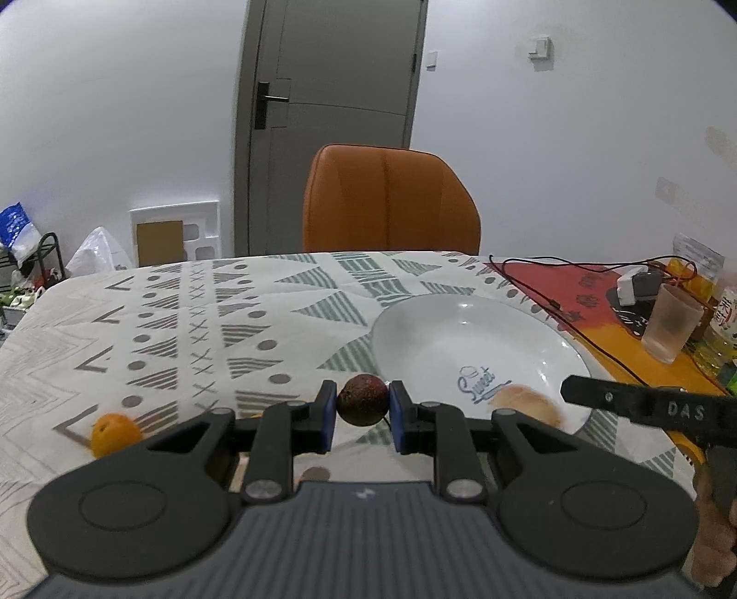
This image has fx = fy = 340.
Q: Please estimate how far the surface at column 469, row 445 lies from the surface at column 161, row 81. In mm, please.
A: 1739
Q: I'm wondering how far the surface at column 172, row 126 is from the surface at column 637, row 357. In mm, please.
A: 1774
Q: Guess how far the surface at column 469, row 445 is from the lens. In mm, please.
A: 77
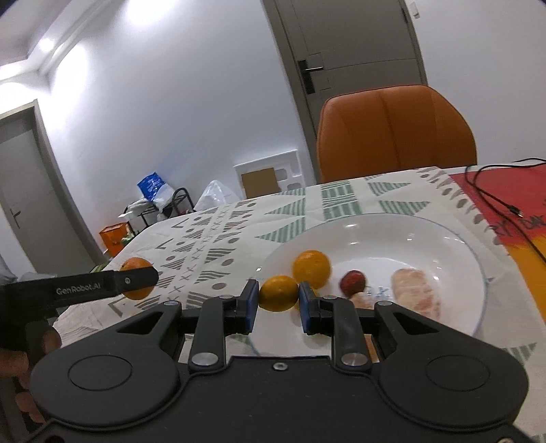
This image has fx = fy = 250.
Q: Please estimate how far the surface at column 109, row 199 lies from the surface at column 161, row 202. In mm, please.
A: 877
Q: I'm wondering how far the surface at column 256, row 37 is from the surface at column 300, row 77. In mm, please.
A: 403
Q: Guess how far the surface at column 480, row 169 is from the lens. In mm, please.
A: 371
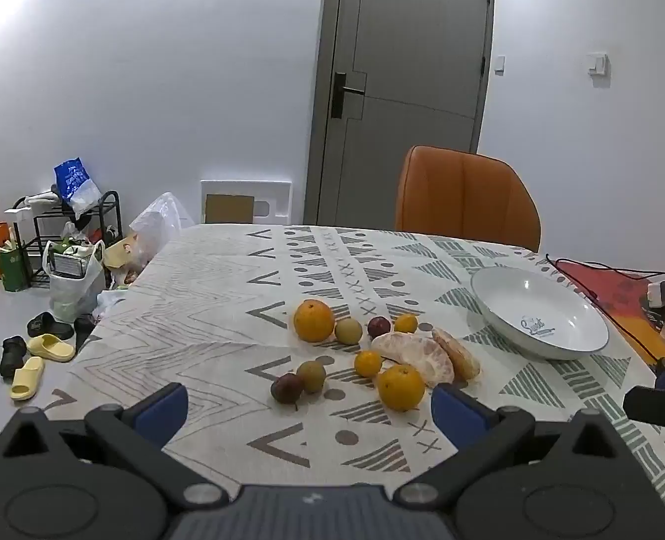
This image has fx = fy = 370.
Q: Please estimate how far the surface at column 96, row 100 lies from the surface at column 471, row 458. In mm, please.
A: 2087
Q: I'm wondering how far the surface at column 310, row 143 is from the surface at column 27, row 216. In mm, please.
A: 1552
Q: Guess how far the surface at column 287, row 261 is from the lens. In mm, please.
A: 525
